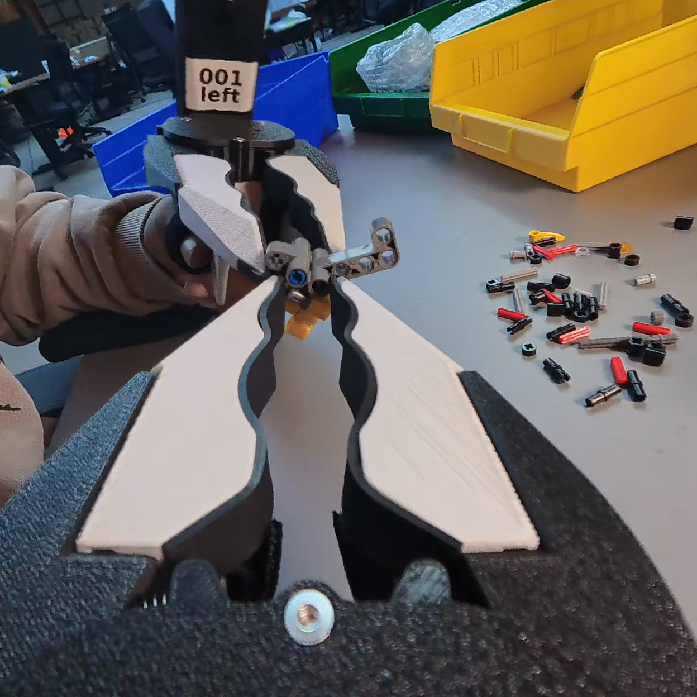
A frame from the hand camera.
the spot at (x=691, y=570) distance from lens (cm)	16.9
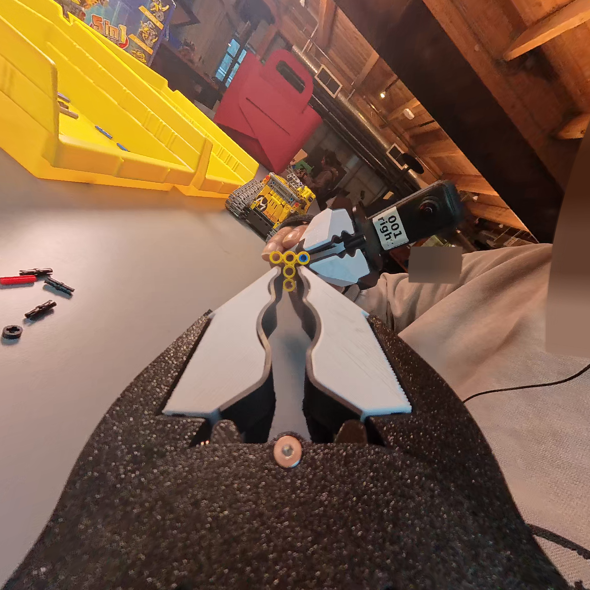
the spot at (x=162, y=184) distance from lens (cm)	37.3
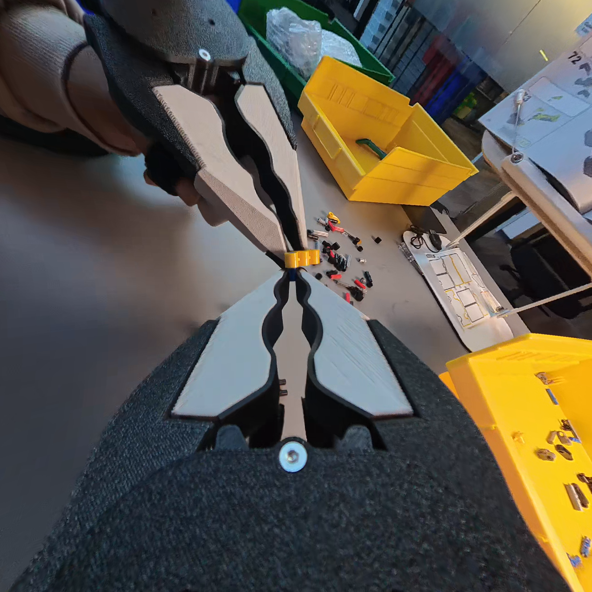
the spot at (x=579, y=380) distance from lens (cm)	36.9
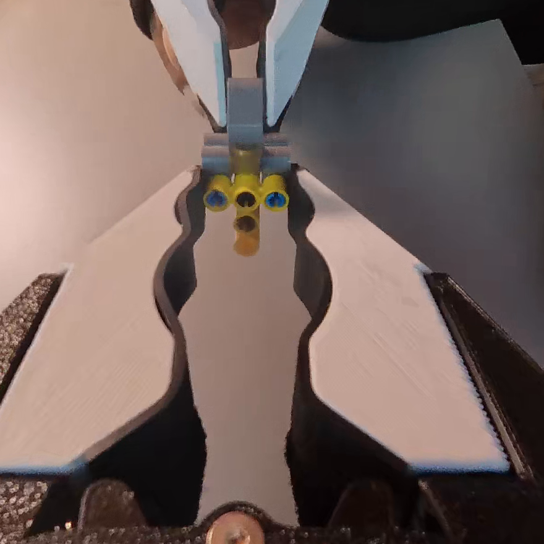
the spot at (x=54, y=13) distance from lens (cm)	31.4
